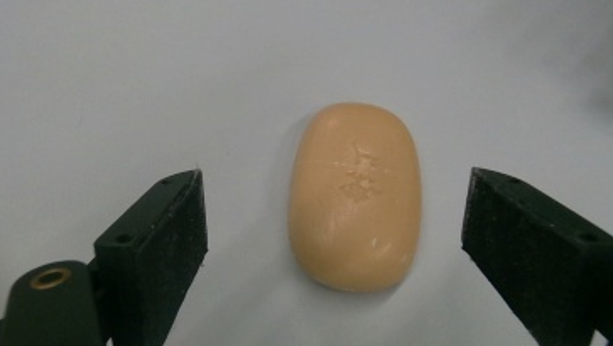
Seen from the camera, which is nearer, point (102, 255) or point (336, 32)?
point (102, 255)

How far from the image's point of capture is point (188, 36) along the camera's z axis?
0.22 metres

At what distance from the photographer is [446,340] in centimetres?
15.1

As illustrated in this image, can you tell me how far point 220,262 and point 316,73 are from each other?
121mm

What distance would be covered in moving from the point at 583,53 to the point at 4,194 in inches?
13.45

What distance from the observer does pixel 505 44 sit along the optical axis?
0.785 feet

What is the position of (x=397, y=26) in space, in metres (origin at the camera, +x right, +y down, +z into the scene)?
(0.060, -0.097, 0.241)

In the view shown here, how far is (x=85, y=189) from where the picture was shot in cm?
17.0

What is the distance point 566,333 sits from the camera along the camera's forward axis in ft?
0.23

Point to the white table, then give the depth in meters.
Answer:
(108, 70), 0.206 meters

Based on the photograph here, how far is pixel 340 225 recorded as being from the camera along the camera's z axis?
14.7 centimetres

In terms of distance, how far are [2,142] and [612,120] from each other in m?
0.33

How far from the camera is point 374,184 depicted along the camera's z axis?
0.507 ft

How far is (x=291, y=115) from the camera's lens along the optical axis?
19.9 cm

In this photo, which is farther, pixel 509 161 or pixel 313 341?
pixel 509 161

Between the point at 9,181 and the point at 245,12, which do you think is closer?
the point at 9,181

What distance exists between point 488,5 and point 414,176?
17.3 cm

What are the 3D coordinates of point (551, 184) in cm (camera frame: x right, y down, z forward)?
(12.6, 0.6, 19.1)
